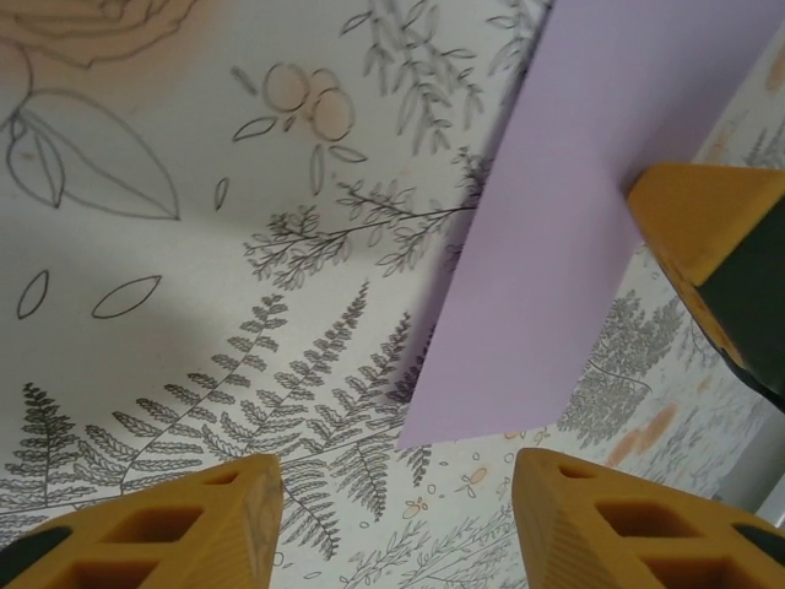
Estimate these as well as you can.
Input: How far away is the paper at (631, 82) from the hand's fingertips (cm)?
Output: 12.6 centimeters.
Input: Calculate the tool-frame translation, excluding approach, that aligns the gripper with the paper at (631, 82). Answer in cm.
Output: Right: 6.8 centimeters; up: 6.8 centimeters.
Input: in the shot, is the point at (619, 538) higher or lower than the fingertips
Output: Lower.
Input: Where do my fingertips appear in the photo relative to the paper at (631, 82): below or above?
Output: Below.
